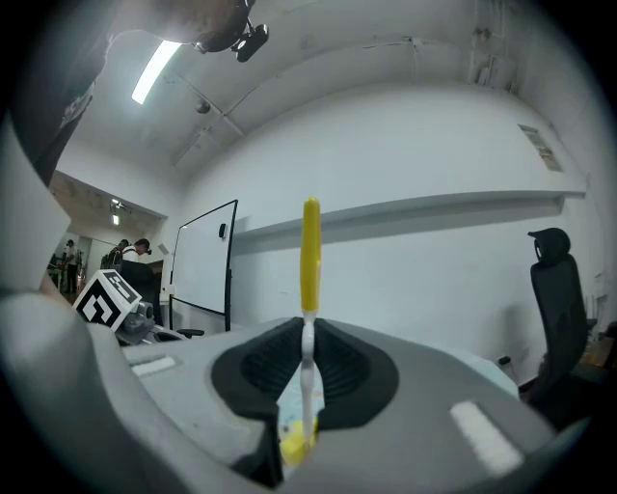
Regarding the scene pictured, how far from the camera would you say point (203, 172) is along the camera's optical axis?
6.983ft

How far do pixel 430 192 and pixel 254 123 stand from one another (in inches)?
90.93

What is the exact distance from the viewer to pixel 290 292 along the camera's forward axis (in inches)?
43.35

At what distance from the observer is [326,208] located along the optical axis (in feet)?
3.15

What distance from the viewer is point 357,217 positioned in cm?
102.3

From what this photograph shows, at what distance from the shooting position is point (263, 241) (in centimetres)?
132.7

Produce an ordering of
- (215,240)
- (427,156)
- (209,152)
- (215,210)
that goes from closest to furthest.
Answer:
(427,156), (215,240), (215,210), (209,152)

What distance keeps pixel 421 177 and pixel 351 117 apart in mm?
913

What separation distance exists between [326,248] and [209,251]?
1035 mm

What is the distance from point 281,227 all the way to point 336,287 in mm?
631

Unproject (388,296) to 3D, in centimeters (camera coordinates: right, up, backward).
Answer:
(49.6, -31.6, -82.0)

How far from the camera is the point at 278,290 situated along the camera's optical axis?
45.29 inches

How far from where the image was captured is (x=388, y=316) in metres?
0.79

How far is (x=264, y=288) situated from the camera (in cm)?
120.8

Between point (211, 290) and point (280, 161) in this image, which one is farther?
point (280, 161)

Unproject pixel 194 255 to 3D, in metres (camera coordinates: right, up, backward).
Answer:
(-1.186, -0.095, -1.291)

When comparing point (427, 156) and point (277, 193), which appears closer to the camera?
point (427, 156)

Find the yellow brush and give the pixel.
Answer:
(309, 254)
